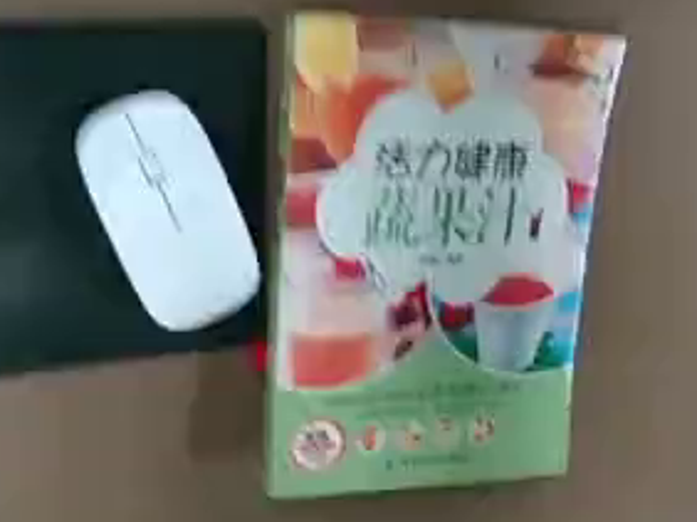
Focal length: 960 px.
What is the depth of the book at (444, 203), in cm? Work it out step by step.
Physical size ~ 24.1 cm
Endpoints: (426, 486), (456, 24)
Size in the image = sqrt((456 - 426)**2 + (486 - 24)**2) = 463 px
Depth = focal length * physical size / size in the image = 960 * 24.1 / 463 = 50.0 cm
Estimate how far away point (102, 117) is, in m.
0.408
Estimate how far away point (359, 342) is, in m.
0.487
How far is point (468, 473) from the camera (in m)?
0.528
